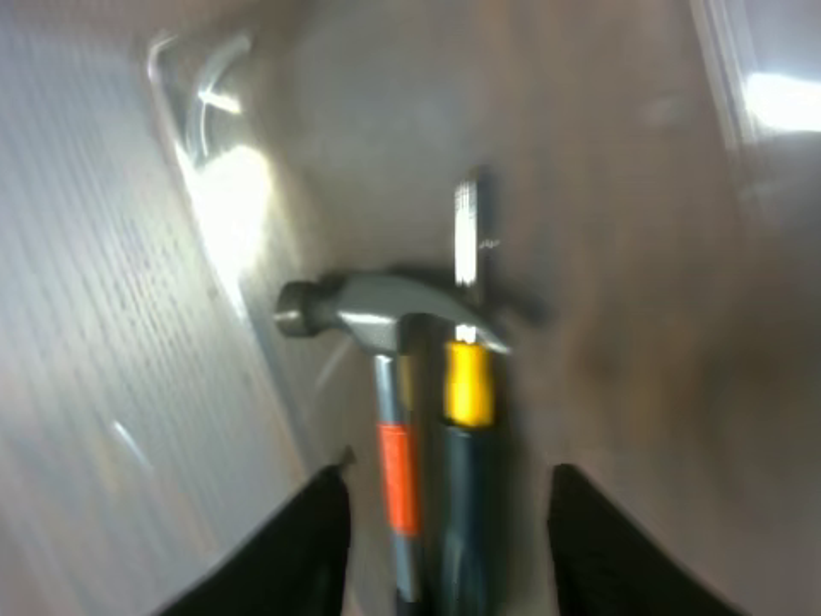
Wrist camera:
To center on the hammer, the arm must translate left.
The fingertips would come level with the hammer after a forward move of 0.08 meters.
